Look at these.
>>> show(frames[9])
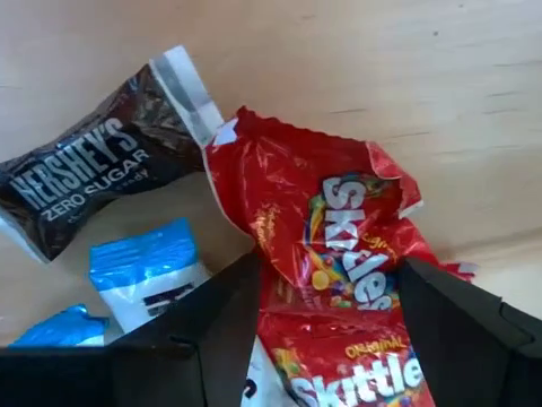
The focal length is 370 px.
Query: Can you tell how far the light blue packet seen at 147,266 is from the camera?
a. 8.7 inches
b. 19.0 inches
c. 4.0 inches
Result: c
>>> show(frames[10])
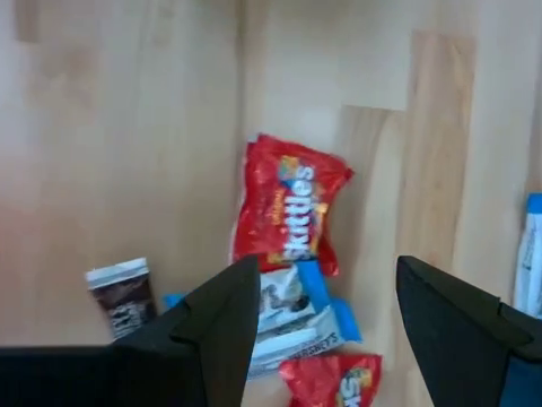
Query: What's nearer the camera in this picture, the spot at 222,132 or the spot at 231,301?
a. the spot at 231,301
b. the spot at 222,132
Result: a
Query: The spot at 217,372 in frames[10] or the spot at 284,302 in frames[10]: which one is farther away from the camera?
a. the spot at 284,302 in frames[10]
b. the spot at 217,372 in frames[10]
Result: a
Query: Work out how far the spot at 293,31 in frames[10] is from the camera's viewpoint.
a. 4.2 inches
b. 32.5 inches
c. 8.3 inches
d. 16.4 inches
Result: c
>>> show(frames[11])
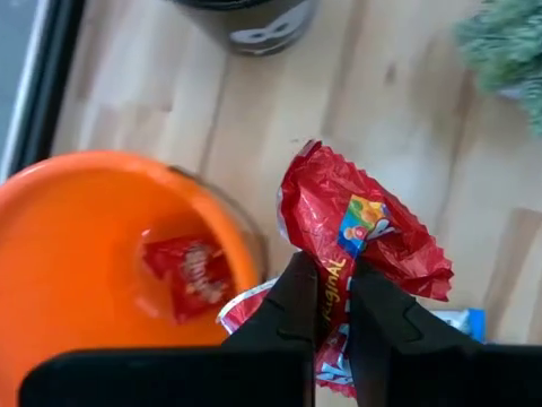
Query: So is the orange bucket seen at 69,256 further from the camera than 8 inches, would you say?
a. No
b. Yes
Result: b
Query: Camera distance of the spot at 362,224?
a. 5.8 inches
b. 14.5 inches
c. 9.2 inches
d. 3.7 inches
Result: d
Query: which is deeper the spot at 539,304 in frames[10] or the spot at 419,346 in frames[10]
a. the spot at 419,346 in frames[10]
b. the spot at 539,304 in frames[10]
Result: b
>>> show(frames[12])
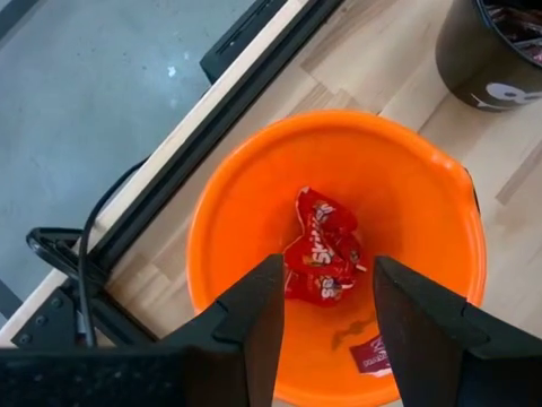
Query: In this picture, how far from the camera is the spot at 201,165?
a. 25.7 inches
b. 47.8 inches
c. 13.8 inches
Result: c
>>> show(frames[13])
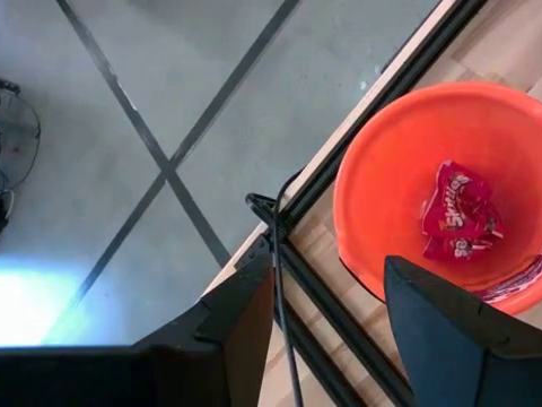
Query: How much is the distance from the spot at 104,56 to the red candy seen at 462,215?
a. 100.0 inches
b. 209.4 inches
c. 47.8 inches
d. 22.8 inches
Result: a
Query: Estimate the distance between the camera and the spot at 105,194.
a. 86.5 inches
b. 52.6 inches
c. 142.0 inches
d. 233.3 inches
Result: a
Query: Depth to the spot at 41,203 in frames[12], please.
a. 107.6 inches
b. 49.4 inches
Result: b
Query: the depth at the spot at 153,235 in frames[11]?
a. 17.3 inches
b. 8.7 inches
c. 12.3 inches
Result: c
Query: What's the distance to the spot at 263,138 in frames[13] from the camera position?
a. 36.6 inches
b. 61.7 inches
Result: b
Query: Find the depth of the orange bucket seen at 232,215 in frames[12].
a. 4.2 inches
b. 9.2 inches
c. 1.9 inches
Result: b
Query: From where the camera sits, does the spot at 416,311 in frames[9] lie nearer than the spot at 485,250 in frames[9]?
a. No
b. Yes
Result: b
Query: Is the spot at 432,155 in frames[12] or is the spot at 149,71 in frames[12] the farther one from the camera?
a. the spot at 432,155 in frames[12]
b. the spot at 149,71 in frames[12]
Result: b
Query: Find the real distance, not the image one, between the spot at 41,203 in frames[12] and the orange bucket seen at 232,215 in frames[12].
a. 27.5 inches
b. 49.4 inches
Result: b
